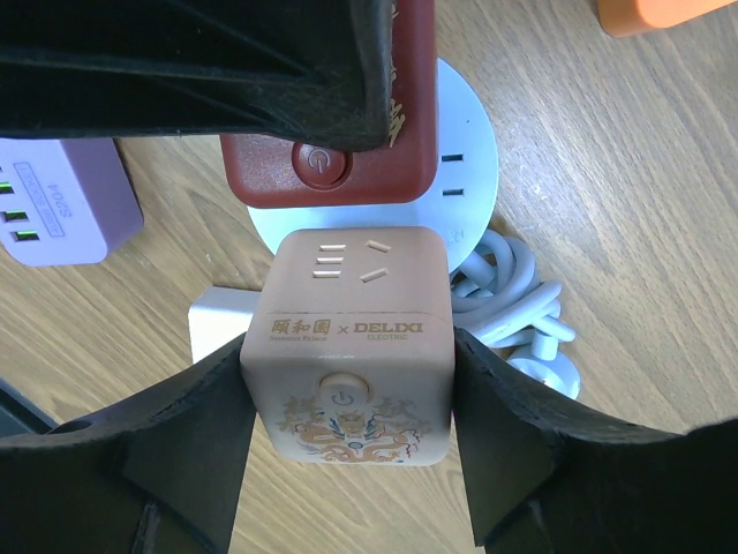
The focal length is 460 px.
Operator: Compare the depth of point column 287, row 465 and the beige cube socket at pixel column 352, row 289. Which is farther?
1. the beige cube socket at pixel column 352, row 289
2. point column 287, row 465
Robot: 2. point column 287, row 465
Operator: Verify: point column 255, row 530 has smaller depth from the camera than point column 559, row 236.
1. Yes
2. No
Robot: 2. No
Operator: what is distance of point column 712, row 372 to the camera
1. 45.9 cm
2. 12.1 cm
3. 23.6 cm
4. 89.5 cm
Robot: 3. 23.6 cm
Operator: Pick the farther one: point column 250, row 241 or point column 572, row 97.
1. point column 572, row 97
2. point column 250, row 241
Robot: 2. point column 250, row 241
